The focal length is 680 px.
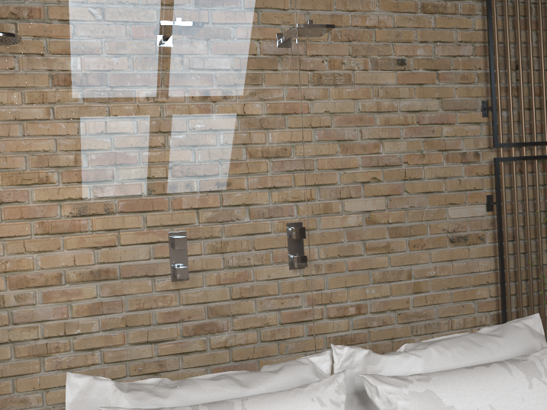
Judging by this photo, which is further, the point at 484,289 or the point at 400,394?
the point at 484,289

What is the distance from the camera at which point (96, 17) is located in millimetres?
2229

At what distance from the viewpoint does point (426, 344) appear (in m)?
2.34

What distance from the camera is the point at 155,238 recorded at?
2.30m

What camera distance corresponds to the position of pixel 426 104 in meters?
2.63

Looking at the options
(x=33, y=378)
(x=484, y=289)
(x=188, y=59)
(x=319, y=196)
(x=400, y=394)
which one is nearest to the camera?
(x=400, y=394)

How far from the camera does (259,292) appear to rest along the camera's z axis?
7.92ft

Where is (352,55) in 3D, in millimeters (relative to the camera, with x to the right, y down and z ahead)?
(293, -559, 2524)

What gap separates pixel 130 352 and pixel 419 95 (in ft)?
4.70

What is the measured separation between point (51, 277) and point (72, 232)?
0.16 m

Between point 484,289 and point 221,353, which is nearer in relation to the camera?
point 221,353

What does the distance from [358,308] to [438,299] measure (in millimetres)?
342

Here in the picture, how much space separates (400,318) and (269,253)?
590 mm

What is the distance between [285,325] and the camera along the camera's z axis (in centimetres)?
245

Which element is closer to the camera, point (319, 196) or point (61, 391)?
point (61, 391)

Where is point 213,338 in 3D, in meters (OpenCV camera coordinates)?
(-0.21, 0.47, 2.36)

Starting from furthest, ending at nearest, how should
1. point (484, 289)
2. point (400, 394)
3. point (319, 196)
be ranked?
1. point (484, 289)
2. point (319, 196)
3. point (400, 394)

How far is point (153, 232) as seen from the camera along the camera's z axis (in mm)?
2294

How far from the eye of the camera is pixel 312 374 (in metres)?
2.21

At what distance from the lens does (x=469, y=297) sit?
2693 millimetres

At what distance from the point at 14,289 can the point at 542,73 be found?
7.20 feet

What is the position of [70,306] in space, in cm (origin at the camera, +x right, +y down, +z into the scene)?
(-66, 33, 221)

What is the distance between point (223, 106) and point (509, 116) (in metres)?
1.20
